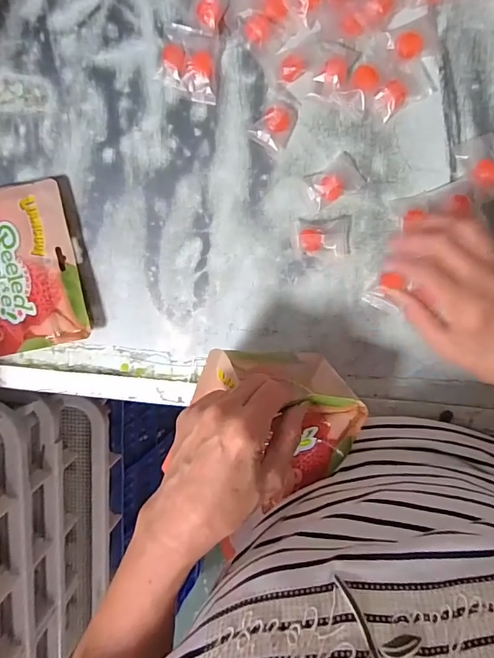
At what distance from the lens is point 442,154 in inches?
12.95

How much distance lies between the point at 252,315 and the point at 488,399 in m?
0.224

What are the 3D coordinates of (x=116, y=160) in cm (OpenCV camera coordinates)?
(-12.4, -16.3, 39.7)

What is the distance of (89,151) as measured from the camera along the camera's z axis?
402 millimetres

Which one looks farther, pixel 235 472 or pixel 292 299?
pixel 292 299

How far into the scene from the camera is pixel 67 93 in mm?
396

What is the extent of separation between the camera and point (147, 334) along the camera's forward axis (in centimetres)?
41.7

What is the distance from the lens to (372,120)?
33.8cm

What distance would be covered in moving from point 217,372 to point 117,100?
0.890ft

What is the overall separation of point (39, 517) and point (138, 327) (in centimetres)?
36.3

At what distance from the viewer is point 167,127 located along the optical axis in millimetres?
379

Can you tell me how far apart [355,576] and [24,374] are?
38.1 cm

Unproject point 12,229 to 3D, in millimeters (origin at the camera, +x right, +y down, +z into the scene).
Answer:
(-223, -99, 414)

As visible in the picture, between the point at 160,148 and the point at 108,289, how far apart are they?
0.145 m

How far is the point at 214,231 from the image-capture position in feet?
1.266

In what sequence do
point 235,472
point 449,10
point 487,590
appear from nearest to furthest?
1. point 487,590
2. point 235,472
3. point 449,10

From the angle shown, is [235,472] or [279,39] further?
[279,39]

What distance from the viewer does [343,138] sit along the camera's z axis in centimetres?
34.7

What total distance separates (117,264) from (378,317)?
0.256 metres

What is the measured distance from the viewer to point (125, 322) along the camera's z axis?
1.378ft

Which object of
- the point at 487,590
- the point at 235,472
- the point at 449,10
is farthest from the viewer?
the point at 449,10

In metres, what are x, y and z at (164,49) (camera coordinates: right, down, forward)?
(-0.072, -0.249, 0.354)

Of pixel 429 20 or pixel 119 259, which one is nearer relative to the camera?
pixel 429 20
